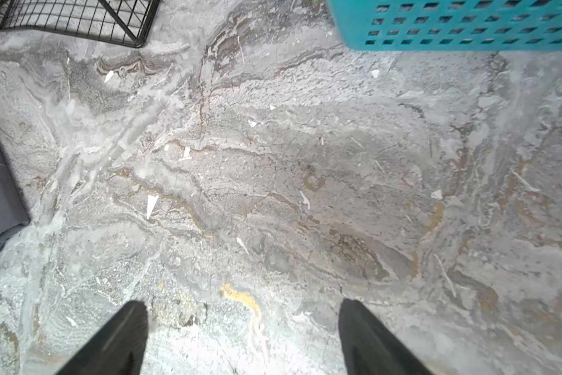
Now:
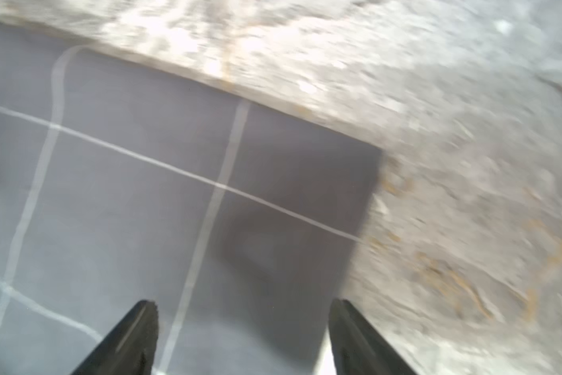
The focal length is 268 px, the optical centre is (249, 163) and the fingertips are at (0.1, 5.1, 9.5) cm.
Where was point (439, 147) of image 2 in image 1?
[340, 155]
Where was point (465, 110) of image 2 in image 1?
[355, 129]
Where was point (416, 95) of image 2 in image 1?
[322, 122]
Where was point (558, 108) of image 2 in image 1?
[418, 122]
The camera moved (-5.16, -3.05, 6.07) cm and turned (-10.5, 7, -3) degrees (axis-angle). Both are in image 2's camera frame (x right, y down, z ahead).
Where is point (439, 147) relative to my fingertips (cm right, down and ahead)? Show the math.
In image 1: (340, 155)
Lens distortion: small
Corrected for the turn = (340, 155) rotated by (10.5, -7, 3) degrees = (308, 110)
Disparity in x = 308 - 439 = -131 px
Pixels from centre = 308 - 249 = 59 px
Depth = (focal length * move right - pixels from centre * move ahead) / disparity = (268 * (-5.16) - 59 * 6.07) / (-131) = (-1382.88 - 358.13) / (-131) = -1741.01 / (-131) = 13.3 cm
Right of the camera = (x - centre x) * depth / focal length = (439 - 249) * 13.3 / 268 = 9.4 cm
Down from the camera = (y - centre y) * depth / focal length = (147 - 163) * 13.3 / 268 = -0.8 cm
From the fingertips = (right, down, depth) - fingertips = (9.4, -0.8, 13.3) - (0.1, 5.1, 9.5) = (9.3, -5.9, 3.8) cm
Between the fingers? no
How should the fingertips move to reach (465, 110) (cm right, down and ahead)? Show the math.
In image 1: (355, 129)
Lens distortion: small
Corrected for the turn = (355, 129) rotated by (10.5, -7, 3) degrees = (325, 85)
Disparity in x = 325 - 465 = -140 px
Pixels from centre = 325 - 249 = 76 px
Depth = (focal length * move right - pixels from centre * move ahead) / disparity = (268 * (-5.16) - 76 * 6.07) / (-140) = (-1382.88 - 461.32) / (-140) = -1844.2 / (-140) = 13.2 cm
Right of the camera ≈ 10.7 cm
Down from the camera ≈ -2.4 cm
From the fingertips = (right, down, depth) - fingertips = (10.7, -2.4, 13.2) - (0.1, 5.1, 9.5) = (10.6, -7.5, 3.7) cm
Between the fingers? no
